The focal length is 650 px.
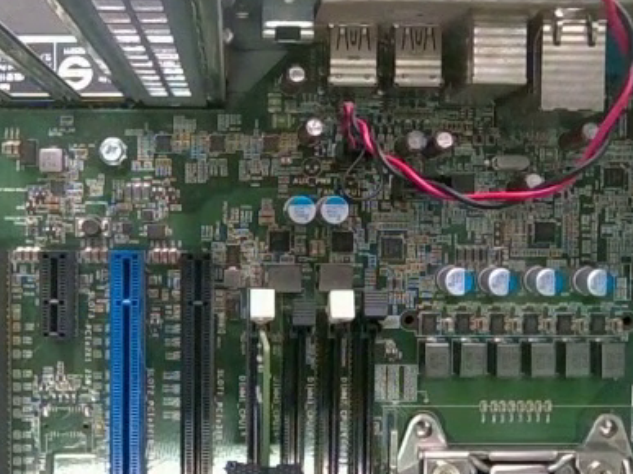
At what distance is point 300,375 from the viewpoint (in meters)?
0.19

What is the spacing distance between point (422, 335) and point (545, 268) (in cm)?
4.1

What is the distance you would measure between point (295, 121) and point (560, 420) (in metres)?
0.12

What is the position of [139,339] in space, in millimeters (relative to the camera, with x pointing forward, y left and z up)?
(181, 51, -30)

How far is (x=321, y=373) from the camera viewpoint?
19.4 centimetres

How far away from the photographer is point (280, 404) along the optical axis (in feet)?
0.63

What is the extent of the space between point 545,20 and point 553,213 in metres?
0.06

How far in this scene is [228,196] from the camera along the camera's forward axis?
19.2 cm

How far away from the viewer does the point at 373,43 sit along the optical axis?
18.1cm

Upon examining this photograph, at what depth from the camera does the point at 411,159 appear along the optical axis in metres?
0.19

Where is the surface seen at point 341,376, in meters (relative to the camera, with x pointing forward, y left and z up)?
(0.195, -0.007, -0.042)

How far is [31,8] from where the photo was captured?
4.23 inches

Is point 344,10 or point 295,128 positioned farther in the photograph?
point 295,128

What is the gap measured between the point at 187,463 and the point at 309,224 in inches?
3.17

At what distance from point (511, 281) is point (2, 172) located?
0.513ft

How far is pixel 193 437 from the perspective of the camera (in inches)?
7.41

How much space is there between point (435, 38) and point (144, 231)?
0.10m

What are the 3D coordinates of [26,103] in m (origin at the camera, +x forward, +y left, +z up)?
(0.181, 0.085, 0.039)

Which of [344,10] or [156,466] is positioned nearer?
[344,10]

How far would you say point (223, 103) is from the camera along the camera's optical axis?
0.19 m
